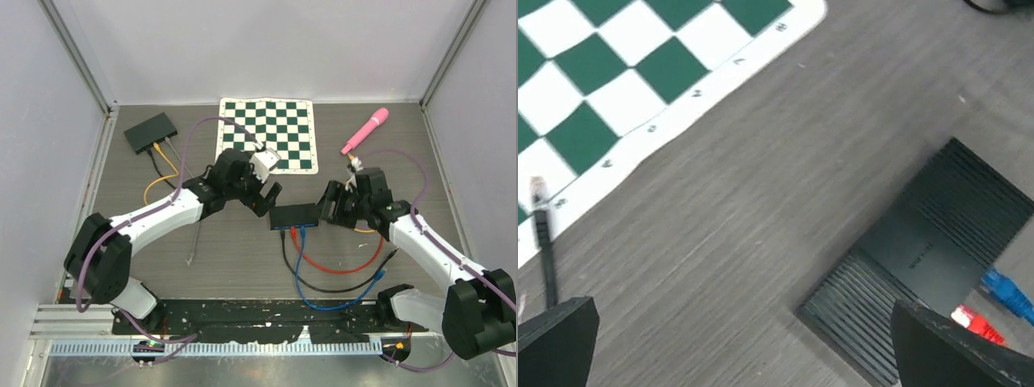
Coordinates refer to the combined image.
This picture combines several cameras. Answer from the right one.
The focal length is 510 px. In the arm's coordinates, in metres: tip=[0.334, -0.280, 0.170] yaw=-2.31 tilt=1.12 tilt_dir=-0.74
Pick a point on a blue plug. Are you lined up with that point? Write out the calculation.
Blue plug: at (1002, 290)
Going straight down, the gripper lands at: (745, 342)
Gap right in the picture: about 0.147 m
Gap up in the picture: about 0.027 m
Picture right, in the arm's axes = (cos(yaw), sin(yaw)) = (cos(-2.31), sin(-2.31)) = (-0.674, -0.739)
Picture up, in the arm's axes = (-sin(yaw), cos(yaw)) = (0.739, -0.674)
Move = gap right * picture right + gap up * picture up = 0.147 * (-0.674, -0.739) + 0.027 * (0.739, -0.674) = (-0.079, -0.127) m
New position = tip + move = (0.334, -0.280) + (-0.079, -0.127) = (0.255, -0.407) m
Distance to move = sqrt((-0.079)^2 + (-0.127)^2) = 0.150 m
Lined up (within 0.02 m)? 0.150 >= 0.02, so no
